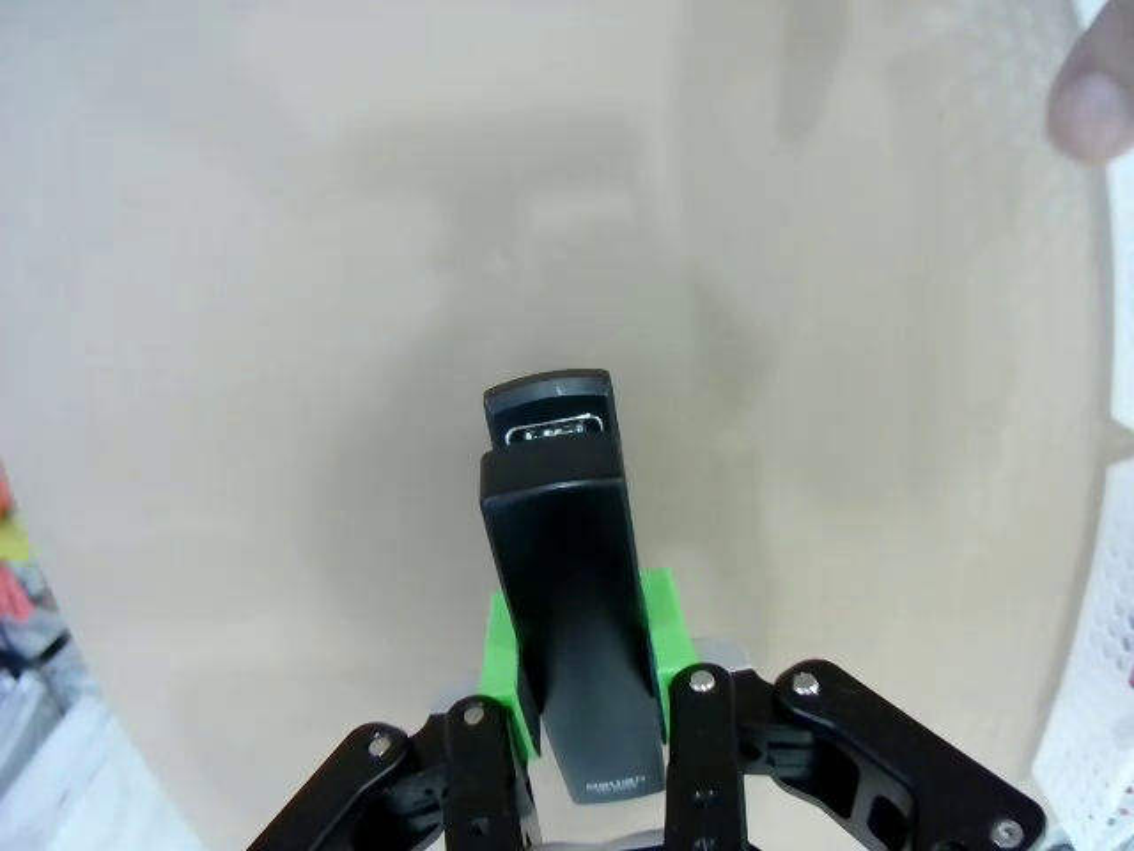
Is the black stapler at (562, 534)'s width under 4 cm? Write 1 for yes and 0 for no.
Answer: 1
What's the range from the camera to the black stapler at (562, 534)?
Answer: Approx. 12 cm.
